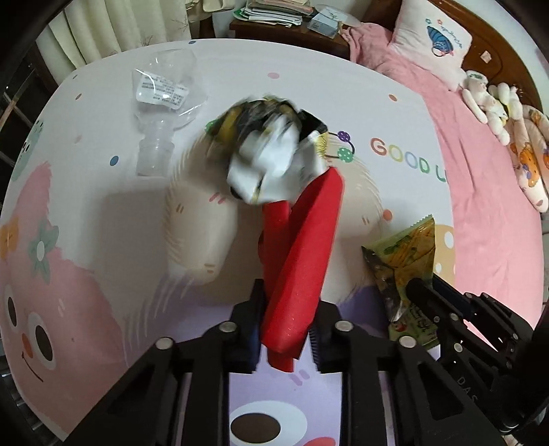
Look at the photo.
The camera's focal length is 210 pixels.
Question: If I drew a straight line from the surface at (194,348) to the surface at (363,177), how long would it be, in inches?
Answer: 6.4

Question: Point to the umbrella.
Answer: not in this picture

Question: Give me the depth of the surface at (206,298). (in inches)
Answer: 4.8

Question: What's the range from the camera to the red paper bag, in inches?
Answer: 3.3

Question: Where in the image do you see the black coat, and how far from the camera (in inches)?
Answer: can't see any black coat

